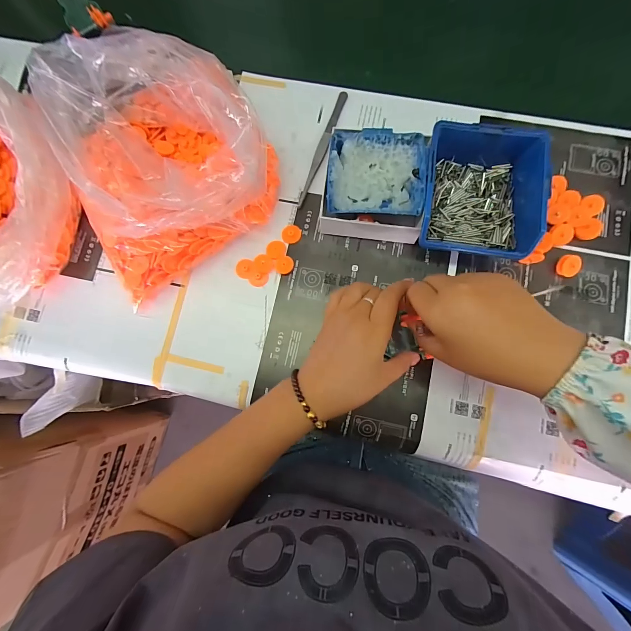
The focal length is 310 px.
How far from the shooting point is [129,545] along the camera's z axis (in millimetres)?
242

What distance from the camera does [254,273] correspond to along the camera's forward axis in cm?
35.4

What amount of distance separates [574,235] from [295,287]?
0.31 meters

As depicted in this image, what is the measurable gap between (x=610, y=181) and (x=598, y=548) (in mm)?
990

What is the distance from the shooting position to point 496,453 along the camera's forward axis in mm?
318

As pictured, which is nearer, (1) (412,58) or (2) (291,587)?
(2) (291,587)

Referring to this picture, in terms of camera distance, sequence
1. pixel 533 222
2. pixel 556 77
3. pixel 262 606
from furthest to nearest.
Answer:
1. pixel 556 77
2. pixel 533 222
3. pixel 262 606

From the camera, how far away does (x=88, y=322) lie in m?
0.37

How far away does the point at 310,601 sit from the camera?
17.0 centimetres

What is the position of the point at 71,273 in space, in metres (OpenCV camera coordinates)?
(-0.290, -0.050, 0.371)

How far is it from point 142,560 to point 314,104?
0.48 meters

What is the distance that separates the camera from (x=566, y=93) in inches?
29.24

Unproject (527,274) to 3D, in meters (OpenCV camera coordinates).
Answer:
(0.234, -0.045, 0.344)

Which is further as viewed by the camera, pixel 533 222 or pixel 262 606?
pixel 533 222

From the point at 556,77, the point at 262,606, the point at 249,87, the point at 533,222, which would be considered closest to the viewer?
the point at 262,606

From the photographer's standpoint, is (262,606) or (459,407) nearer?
(262,606)

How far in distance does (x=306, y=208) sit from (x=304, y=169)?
0.05m

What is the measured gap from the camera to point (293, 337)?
1.132 ft

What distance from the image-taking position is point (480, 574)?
0.577ft

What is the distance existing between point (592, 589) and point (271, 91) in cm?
133.9

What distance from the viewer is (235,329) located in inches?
13.89

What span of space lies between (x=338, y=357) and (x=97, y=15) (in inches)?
21.06

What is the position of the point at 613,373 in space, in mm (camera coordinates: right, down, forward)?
(186, 36, 195)
